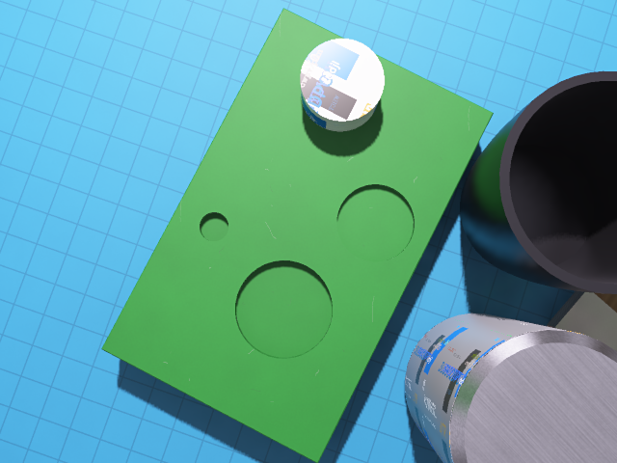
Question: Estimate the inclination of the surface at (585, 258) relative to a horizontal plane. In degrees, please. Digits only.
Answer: 83

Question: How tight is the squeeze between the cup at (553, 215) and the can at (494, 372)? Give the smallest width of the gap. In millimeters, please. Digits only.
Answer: 17

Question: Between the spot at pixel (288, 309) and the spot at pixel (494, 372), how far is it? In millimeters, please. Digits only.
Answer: 112

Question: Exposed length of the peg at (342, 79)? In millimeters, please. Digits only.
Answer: 20

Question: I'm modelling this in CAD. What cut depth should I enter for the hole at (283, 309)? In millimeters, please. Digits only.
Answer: 5

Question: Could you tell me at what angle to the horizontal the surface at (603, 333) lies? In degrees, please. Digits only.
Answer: 0

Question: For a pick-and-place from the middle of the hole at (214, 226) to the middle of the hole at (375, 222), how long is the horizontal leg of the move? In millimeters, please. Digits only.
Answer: 77

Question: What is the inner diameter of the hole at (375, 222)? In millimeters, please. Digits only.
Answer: 37

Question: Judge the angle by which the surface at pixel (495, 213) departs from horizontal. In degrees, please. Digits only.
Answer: 89

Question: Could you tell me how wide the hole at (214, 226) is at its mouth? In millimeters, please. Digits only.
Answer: 14

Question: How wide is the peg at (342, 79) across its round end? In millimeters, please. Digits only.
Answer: 38

